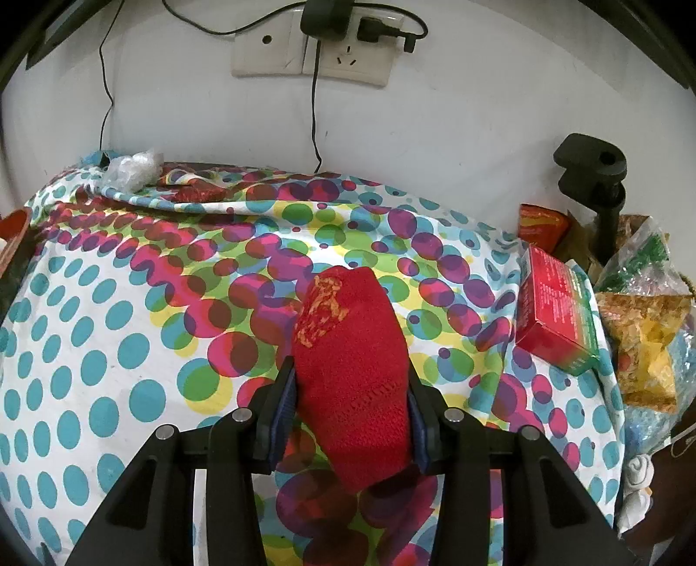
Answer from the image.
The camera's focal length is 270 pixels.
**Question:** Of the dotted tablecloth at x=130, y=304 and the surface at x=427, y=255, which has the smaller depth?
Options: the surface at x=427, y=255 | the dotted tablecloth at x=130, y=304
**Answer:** the dotted tablecloth at x=130, y=304

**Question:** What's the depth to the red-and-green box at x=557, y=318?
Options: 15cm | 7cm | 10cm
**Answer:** 15cm

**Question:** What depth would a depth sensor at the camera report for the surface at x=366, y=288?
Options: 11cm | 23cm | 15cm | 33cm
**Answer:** 11cm

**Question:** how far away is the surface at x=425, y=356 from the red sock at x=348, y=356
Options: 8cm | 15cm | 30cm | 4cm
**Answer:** 8cm

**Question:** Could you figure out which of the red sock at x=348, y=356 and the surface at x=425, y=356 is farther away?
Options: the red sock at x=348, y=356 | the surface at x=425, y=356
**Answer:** the surface at x=425, y=356

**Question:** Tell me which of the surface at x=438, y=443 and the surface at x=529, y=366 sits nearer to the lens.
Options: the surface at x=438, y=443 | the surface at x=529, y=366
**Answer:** the surface at x=438, y=443

